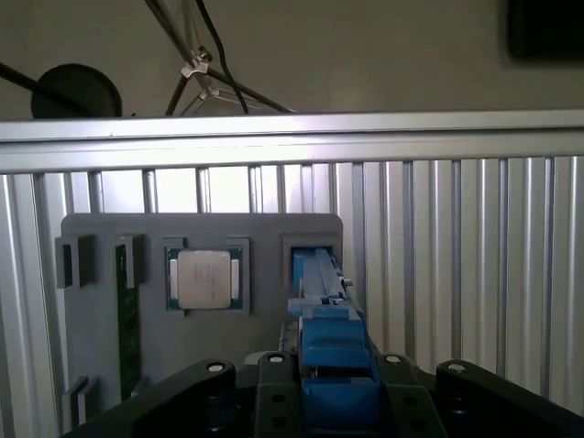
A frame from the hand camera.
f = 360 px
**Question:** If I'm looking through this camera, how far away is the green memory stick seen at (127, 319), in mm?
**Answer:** Approximately 252 mm.

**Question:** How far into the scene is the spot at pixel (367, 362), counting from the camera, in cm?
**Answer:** Approximately 10.0 cm.

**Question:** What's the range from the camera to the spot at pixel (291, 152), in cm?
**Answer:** Approximately 27.5 cm.

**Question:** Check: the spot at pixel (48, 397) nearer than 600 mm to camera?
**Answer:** Yes.

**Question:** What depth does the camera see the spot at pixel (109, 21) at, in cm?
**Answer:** Approximately 102.9 cm.

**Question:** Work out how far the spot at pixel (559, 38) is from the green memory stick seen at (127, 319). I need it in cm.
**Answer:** Approximately 138.6 cm.

